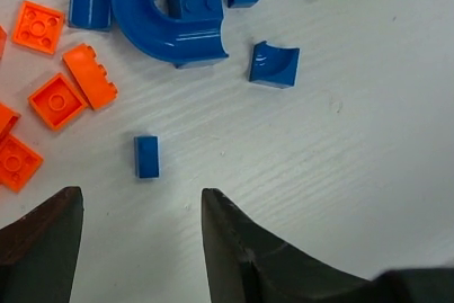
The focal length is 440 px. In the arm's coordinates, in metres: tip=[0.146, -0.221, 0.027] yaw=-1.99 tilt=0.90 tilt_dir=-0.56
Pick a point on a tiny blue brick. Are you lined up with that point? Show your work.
Tiny blue brick: pixel (145, 143)
Spot straight below the gripper: (138, 190)
Error right in the image ≈ 0.002 m
Error up in the image ≈ 0.018 m
Image right, in the arm's axes = (cos(yaw), sin(yaw)) = (cos(-1.99), sin(-1.99)) = (-0.407, -0.913)
Image up, in the arm's axes = (-sin(yaw), cos(yaw)) = (0.913, -0.407)
Move = error right × image right + error up × image up = 0.002 × (-0.407, -0.913) + 0.018 × (0.913, -0.407) = (0.016, -0.009) m
Goal = tip + move = (0.146, -0.221) + (0.016, -0.009) = (0.162, -0.230) m
Length of the move = √(0.016² + (-0.009)²) = 0.018 m
Lined up (within 0.02 m)? 0.018 < 0.02, so yes
